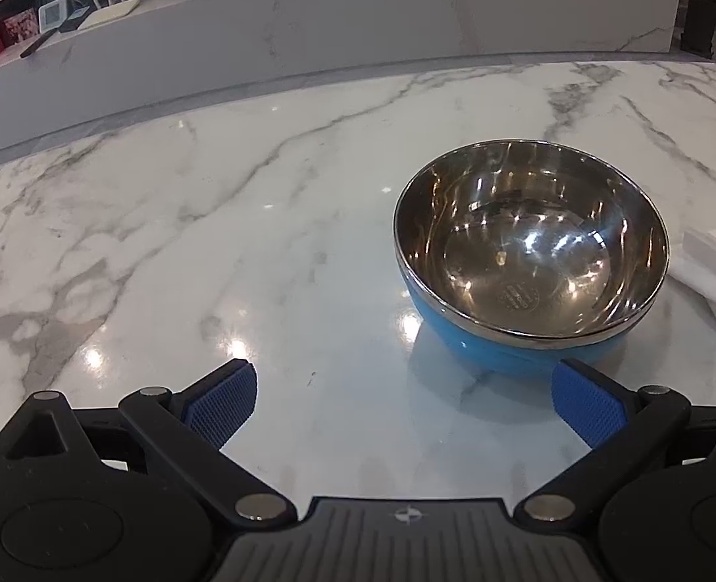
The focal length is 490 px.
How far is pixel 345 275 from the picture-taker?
0.971 ft

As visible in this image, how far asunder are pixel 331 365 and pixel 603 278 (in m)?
0.145

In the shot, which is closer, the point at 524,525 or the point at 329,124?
the point at 524,525

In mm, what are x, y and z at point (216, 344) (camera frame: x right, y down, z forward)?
(-82, 32, 275)

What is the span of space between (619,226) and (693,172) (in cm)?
18.6

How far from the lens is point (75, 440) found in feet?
0.250

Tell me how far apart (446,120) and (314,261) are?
182 mm

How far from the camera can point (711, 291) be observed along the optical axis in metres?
0.233

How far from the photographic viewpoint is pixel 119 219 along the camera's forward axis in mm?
362

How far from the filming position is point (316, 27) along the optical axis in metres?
1.219

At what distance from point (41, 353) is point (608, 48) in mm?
1617

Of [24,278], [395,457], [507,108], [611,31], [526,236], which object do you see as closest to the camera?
[395,457]

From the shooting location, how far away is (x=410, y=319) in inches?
10.64

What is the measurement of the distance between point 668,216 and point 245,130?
358mm

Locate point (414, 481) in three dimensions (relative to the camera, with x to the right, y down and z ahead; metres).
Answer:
(0.024, 0.088, 0.213)

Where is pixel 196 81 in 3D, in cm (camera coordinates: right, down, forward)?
(-48.9, -60.2, 130.0)

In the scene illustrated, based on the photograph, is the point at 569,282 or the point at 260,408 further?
the point at 260,408

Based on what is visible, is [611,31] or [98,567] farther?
[611,31]

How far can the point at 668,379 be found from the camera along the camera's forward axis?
0.222 m

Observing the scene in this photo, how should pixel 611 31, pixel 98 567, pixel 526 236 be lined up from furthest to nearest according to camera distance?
pixel 611 31, pixel 526 236, pixel 98 567

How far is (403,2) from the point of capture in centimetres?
117.5

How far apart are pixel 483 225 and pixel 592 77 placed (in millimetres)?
308

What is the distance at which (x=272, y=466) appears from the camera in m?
0.225
